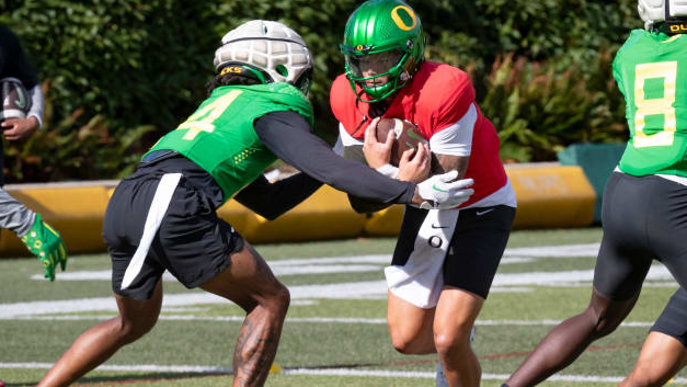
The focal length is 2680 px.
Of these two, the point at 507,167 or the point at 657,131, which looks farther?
the point at 507,167

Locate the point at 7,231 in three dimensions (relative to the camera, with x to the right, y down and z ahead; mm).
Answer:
(-3601, 411, 28697)

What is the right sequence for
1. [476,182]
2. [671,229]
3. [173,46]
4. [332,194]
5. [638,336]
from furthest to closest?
[173,46] → [332,194] → [638,336] → [476,182] → [671,229]

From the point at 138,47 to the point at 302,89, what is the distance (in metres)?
29.0

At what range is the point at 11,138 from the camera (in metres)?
15.0

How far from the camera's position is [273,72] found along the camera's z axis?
11013 mm

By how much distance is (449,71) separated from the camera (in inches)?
457

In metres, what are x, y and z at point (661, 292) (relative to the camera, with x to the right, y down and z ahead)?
(2.61, 0.81, 22.07)

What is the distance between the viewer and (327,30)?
4396 cm

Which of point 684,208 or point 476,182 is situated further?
point 476,182

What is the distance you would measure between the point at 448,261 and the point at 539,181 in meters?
24.0

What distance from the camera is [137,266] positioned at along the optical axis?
10441mm

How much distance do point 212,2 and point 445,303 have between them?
30686 millimetres

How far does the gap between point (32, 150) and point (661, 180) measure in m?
24.8

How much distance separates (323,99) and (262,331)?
34100 mm

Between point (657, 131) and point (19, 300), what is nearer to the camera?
point (657, 131)

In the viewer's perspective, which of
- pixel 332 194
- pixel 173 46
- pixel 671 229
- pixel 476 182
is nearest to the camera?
pixel 671 229

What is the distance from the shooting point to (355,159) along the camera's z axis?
11.8m

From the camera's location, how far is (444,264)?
1228 centimetres

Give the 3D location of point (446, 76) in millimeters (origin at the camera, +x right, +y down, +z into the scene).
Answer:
(443, -504, 11541)

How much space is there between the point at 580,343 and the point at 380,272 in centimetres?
1477

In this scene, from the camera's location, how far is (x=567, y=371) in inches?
583

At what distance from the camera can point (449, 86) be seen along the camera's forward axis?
1142cm
